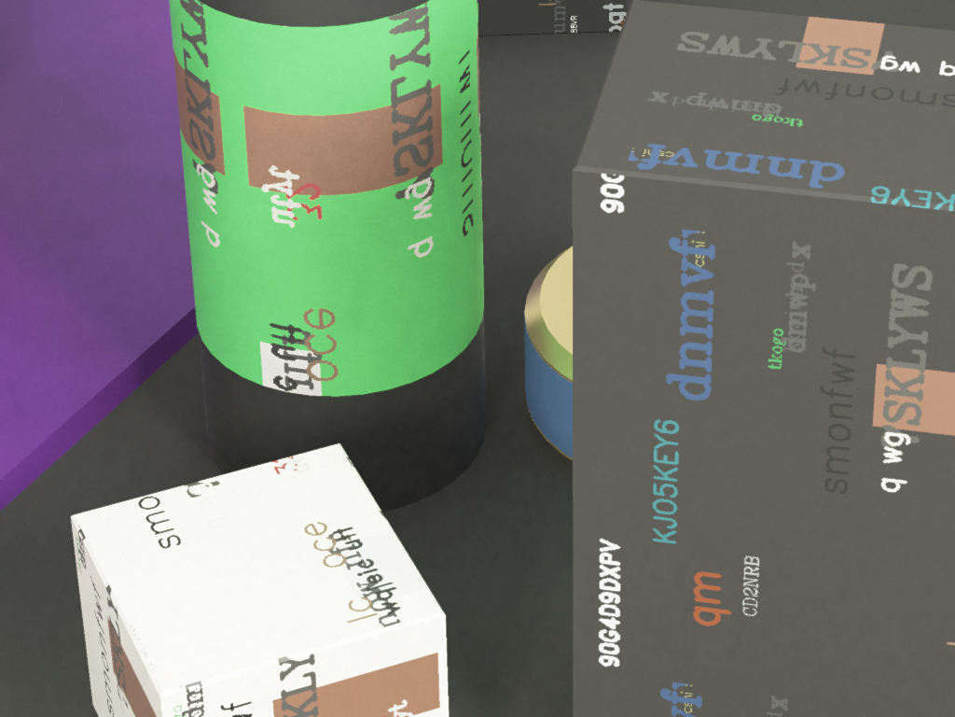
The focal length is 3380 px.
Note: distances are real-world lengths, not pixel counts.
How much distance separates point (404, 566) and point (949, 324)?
0.150 meters

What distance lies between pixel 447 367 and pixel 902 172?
0.211m

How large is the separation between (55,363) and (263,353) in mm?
90

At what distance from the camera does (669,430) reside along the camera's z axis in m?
0.730

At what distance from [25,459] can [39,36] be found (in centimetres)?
21.2

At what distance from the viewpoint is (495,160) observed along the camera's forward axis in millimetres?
1021

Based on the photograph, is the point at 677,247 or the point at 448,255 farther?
the point at 448,255

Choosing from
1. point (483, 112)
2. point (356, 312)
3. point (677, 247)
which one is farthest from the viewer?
point (483, 112)

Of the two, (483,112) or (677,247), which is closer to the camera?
(677,247)

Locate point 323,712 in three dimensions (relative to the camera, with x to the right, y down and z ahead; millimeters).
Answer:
(-35, 80, 767)

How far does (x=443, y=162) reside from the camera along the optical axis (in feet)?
2.747

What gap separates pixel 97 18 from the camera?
3.517 feet

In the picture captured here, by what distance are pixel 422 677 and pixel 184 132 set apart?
0.526 feet

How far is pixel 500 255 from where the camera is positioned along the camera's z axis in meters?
0.981

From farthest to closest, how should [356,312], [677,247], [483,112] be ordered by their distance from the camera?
[483,112] → [356,312] → [677,247]

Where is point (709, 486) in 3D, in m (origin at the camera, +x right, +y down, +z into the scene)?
(0.051, 0.028, 0.737)

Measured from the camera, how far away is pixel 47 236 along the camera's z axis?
3.204 feet

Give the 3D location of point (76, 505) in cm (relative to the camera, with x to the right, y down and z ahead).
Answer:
(-10.6, 3.9, 89.4)

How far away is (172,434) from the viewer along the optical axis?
36.12 inches

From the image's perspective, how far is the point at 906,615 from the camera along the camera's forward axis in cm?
74.7

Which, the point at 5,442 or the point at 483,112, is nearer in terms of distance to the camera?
the point at 5,442

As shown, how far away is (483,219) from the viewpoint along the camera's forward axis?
3.267ft

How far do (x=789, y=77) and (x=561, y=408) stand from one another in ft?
0.629
